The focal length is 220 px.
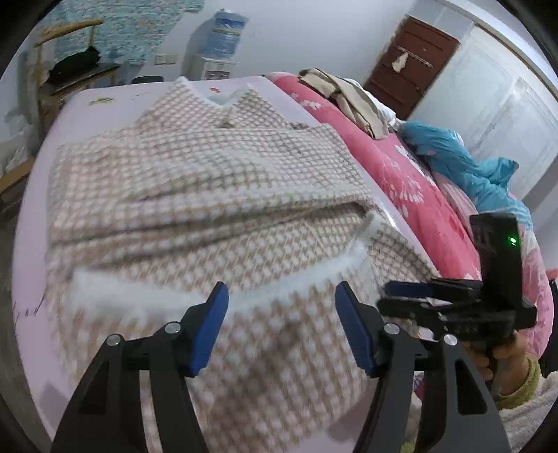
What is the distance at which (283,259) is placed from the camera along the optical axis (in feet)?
0.65

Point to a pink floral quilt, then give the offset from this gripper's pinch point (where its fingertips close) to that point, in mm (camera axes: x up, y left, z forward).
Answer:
(412, 181), offset (157, -309, 287)

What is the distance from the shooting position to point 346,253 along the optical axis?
0.23m

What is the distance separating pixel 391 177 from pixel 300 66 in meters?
1.85

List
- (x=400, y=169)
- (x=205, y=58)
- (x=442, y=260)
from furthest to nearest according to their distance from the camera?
(x=205, y=58) > (x=400, y=169) > (x=442, y=260)

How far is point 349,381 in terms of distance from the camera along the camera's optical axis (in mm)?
136

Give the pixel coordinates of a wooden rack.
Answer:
[71,29]

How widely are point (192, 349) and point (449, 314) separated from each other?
0.635 ft

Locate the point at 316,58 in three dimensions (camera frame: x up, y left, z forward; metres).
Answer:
(1.699, -0.360, 1.531)

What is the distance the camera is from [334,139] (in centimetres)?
33.8

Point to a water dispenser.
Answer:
(227,38)

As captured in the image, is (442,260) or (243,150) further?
(442,260)

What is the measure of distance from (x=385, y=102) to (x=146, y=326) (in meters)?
3.00

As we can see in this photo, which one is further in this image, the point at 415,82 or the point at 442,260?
the point at 415,82

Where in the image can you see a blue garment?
[464, 167]

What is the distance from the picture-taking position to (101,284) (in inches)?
4.67

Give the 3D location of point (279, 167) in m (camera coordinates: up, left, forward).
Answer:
(0.079, -0.001, 0.247)

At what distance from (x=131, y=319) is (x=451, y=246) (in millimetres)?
508

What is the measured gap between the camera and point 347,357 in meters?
0.14

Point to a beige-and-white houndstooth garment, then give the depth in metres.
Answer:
(209, 181), 0.190 metres

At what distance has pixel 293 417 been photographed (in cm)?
11.8

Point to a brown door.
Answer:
(415, 59)

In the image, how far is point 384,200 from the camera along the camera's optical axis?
348 mm
